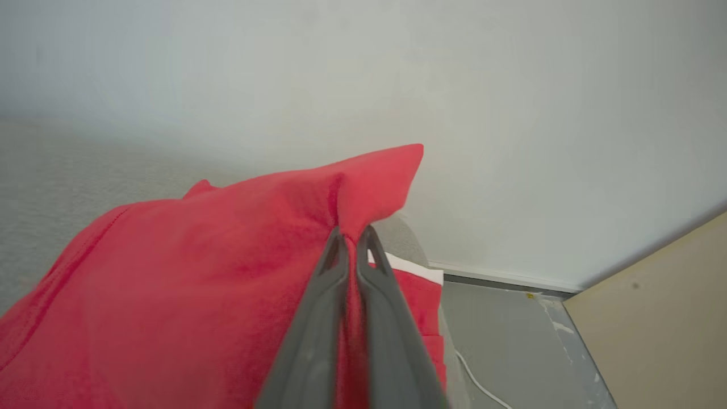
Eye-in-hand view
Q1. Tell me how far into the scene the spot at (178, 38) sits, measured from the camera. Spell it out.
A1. Twelve inches.

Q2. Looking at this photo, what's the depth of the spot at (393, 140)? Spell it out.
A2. Sixteen inches.

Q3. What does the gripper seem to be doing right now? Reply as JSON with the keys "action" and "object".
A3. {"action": "holding up", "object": "red cloth"}

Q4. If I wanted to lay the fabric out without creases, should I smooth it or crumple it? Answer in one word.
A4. Smooth

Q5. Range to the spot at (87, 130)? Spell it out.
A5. Fifteen inches.

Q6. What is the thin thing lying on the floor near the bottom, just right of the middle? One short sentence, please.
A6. It is a thin white cable.

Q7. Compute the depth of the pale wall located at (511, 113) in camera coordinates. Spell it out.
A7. Fifteen inches.

